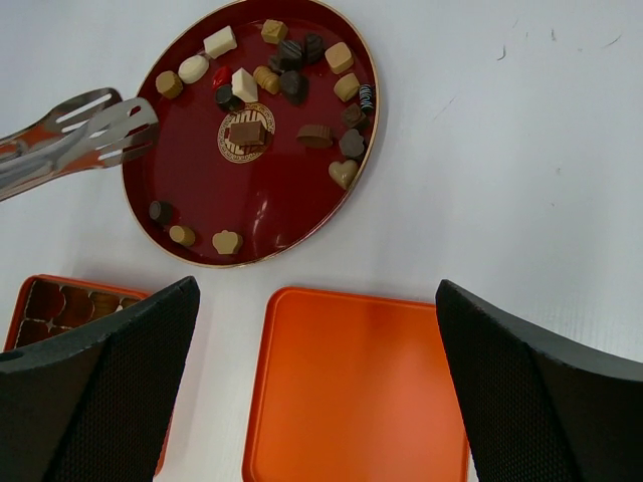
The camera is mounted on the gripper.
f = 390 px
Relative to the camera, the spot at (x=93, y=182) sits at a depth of 494 mm.
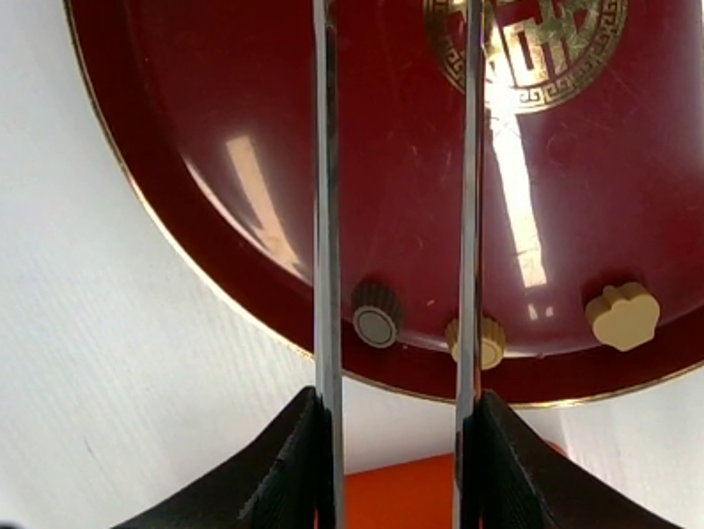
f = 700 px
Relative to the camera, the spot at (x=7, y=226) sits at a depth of 303 mm.
